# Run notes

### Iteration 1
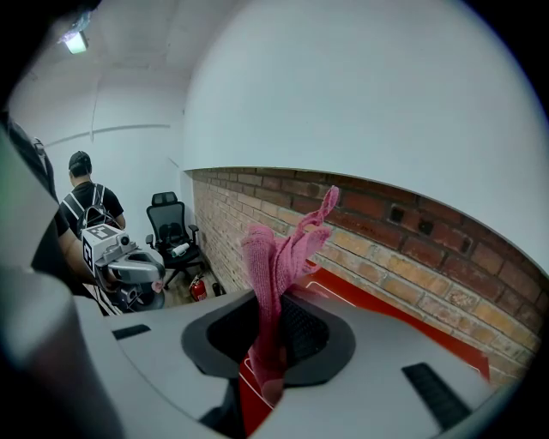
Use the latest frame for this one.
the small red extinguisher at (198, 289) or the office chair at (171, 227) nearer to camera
The small red extinguisher


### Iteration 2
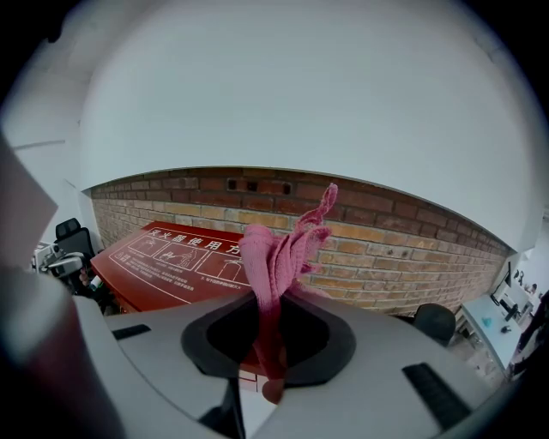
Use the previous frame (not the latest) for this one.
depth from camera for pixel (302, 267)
102 mm

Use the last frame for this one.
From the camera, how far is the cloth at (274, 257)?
96 mm

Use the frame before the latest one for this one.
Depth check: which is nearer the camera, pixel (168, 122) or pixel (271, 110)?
Pixel (271, 110)

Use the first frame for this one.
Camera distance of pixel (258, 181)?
589 mm

